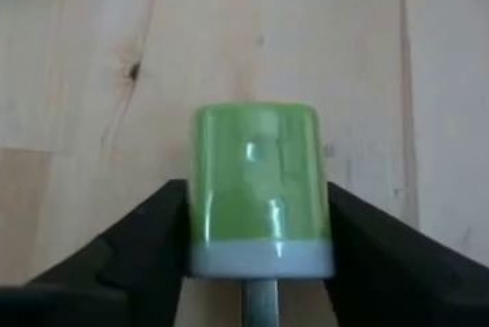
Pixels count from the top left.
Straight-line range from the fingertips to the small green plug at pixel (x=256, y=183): 1.0in.
